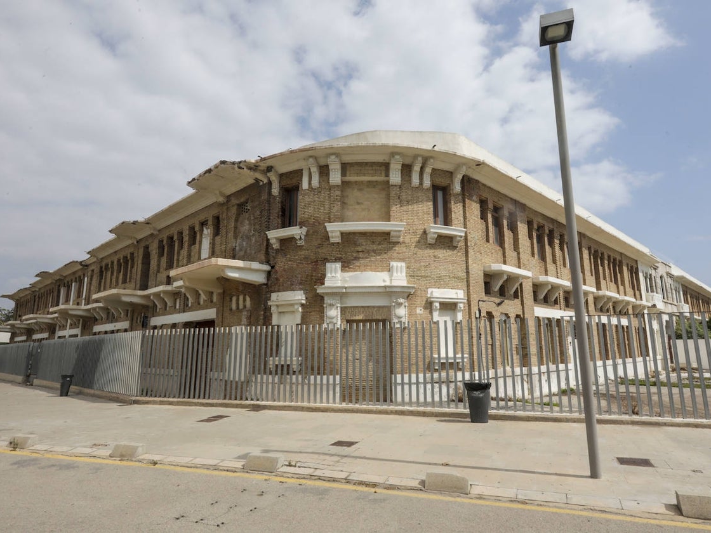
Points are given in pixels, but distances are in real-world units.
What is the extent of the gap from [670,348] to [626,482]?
34.2 meters

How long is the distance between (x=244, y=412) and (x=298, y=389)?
1.54m

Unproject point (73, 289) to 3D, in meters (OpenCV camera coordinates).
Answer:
(-23.86, 1.89, 35.59)

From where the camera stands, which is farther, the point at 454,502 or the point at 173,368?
the point at 173,368

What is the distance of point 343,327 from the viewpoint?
13.4 metres

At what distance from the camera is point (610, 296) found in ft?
80.4

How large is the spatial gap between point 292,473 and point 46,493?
293 cm

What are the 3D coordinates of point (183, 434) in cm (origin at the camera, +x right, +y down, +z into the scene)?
(-347, 339, 848)

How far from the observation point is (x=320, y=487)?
5.14 meters

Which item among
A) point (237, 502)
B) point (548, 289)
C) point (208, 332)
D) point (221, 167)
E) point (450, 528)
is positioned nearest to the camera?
point (450, 528)

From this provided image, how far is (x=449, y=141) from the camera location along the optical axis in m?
15.8

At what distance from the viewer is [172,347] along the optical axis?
539 inches

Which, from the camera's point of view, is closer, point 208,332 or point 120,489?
point 120,489

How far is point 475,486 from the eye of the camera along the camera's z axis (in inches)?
197

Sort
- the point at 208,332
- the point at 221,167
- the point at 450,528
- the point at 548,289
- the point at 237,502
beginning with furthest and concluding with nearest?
the point at 548,289, the point at 221,167, the point at 208,332, the point at 237,502, the point at 450,528

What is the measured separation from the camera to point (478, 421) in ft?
30.8

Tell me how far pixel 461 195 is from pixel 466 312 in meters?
4.33

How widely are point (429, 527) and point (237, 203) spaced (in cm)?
1569

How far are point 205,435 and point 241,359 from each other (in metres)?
4.32

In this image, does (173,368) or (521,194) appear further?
(521,194)

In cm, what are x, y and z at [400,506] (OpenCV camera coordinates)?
(48, 258, 450)

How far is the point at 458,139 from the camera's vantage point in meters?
15.8

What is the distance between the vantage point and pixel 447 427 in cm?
890
